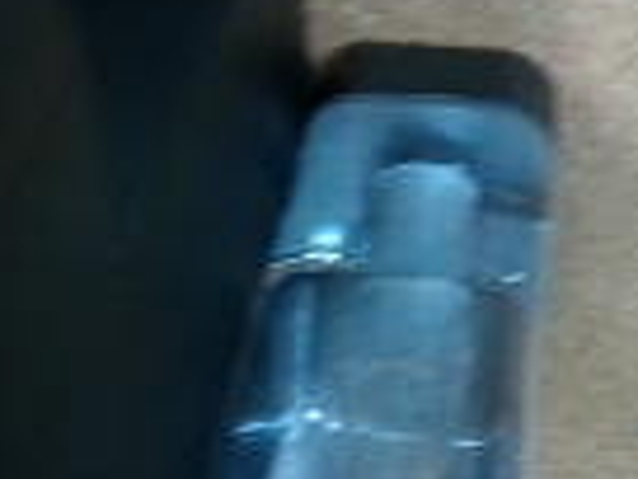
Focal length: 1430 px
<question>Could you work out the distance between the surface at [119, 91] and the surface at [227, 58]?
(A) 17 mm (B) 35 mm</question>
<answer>B</answer>
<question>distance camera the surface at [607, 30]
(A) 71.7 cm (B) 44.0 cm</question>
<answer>B</answer>
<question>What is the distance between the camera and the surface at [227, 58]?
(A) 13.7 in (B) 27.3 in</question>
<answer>A</answer>
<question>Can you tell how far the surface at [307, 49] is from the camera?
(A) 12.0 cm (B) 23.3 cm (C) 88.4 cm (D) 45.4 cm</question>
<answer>D</answer>
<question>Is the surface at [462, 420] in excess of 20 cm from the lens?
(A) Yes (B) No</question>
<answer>A</answer>
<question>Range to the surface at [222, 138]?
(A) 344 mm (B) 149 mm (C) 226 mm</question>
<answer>A</answer>
